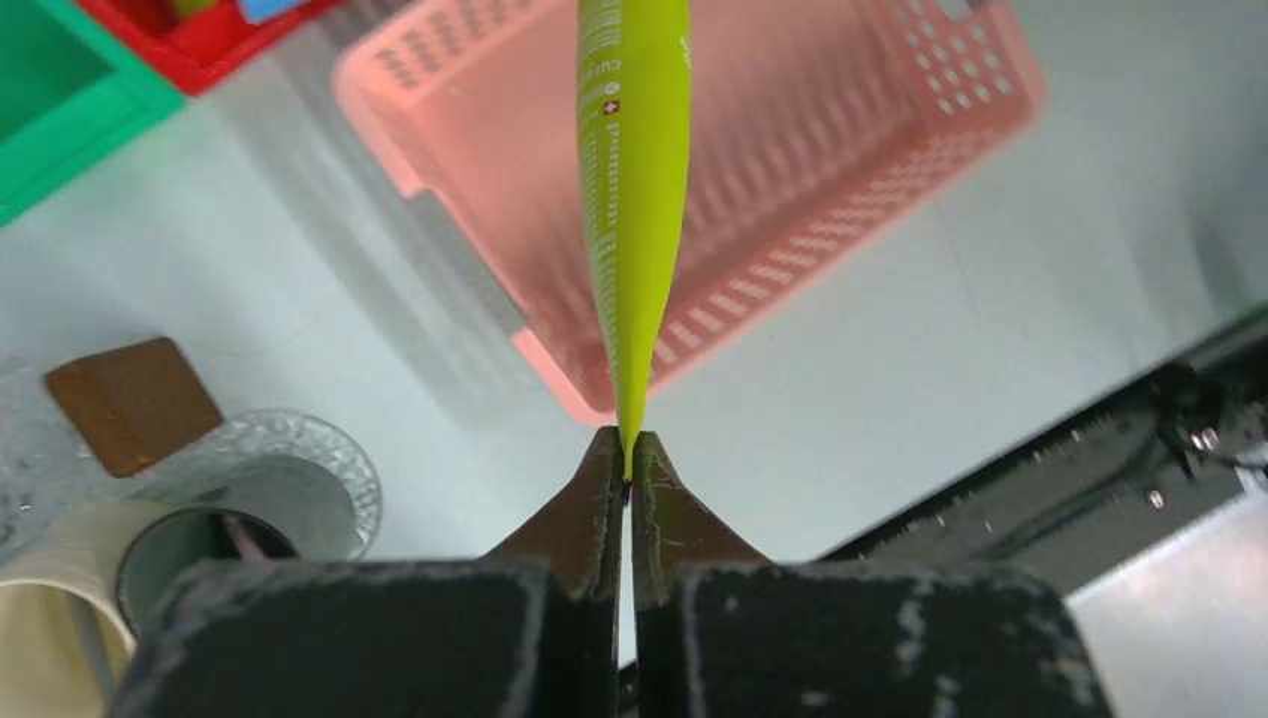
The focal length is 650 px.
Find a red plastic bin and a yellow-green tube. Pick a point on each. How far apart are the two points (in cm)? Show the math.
Red plastic bin: pixel (196, 48), depth ≈ 31.3 cm
Yellow-green tube: pixel (631, 56), depth ≈ 14.8 cm
Offset across the image ≈ 23.1 cm
Depth offset = 31.3 - 14.8 = 16.5 cm
Distance = √(offset across the image² + depth offset²) = √(23.1² + 16.5²) = 28.4 cm
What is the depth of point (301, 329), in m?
0.381
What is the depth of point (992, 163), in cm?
41.7
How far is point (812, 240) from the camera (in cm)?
37.4
